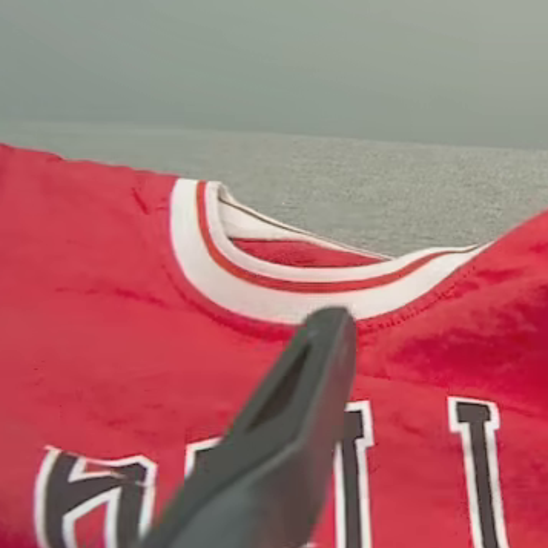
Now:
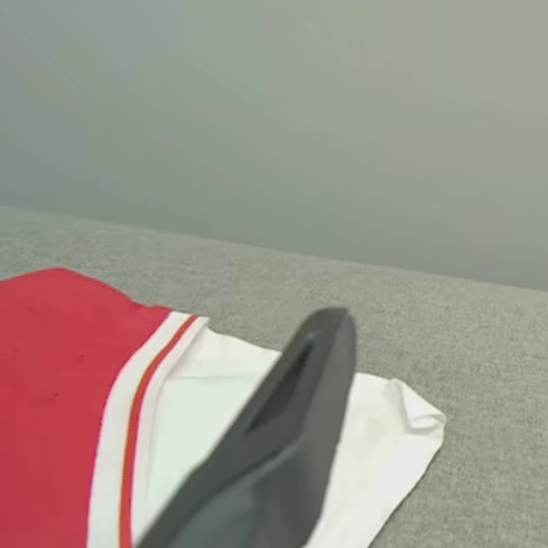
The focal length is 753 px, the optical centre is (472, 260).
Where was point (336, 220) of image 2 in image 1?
[459, 120]
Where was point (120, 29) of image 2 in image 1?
out of view
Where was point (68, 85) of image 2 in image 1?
[174, 9]
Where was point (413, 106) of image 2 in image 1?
out of view
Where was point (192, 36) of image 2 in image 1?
out of view
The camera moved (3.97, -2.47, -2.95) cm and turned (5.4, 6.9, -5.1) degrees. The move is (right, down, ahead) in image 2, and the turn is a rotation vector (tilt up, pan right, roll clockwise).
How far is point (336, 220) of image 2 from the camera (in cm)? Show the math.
Same point in image 1: (459, 120)
Lens distortion: small
With the camera's turn undone = (459, 120) rotated by (-5.4, -6.9, 5.1) degrees = (378, 187)
Parallax in x = 378 - 336 = 42 px
Pixels from centre = 378 - 472 = -94 px
Depth = (focal length * move right - pixels from centre * move ahead) / parallax = (753 * 3.97 - (-94) * (-2.95)) / 42 = (2989.41 - 277.3) / 42 = 2712.11 / 42 = 64.6 cm
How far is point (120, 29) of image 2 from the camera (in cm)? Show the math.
Same point in image 1: out of view, so can't triangulate
Depth by eye: about 58.7 cm
